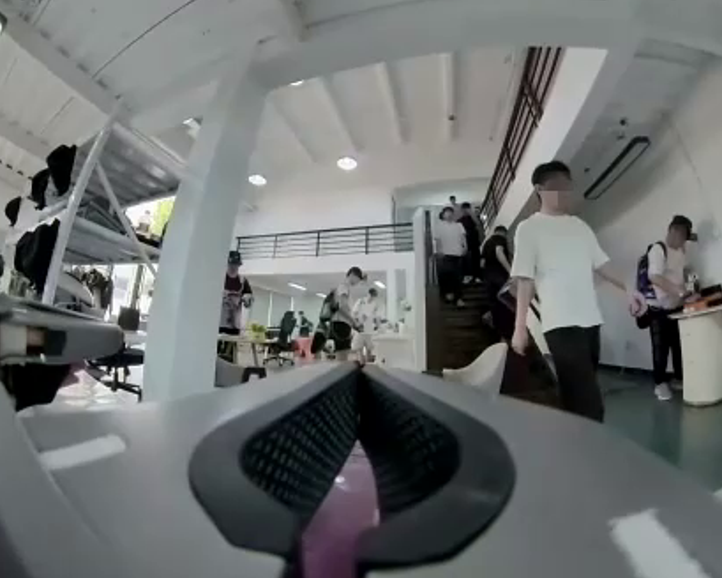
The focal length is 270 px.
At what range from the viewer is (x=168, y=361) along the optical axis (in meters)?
0.954

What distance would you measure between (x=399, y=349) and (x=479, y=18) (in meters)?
2.975

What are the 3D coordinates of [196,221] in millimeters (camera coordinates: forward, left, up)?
(1044, 732, 272)

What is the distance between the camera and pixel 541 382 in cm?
261.6

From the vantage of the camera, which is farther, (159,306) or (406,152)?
(406,152)

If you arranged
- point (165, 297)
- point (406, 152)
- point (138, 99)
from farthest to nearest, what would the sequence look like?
point (406, 152), point (138, 99), point (165, 297)

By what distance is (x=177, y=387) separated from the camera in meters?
0.969

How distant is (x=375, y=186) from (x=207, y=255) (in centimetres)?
531.5

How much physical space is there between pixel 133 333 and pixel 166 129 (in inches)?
69.61

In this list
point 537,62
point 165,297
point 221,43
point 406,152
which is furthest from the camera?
point 406,152

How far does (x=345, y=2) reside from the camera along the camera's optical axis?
3.204 ft

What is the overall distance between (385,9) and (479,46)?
59.9 cm

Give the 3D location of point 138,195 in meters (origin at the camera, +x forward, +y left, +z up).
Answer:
(1.395, 1.495, 0.551)

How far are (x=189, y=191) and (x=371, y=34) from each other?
50.73 inches

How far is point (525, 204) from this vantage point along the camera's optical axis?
2921mm

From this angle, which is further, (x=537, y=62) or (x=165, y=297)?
(x=537, y=62)

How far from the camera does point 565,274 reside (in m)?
1.070

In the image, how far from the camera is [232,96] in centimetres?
115.5

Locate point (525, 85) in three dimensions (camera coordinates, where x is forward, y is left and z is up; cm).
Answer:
(227.2, -201.4, 235.2)

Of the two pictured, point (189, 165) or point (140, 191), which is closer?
point (189, 165)

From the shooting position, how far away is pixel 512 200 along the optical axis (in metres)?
3.311

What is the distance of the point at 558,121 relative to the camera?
5.506ft

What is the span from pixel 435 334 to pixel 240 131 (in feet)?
7.968
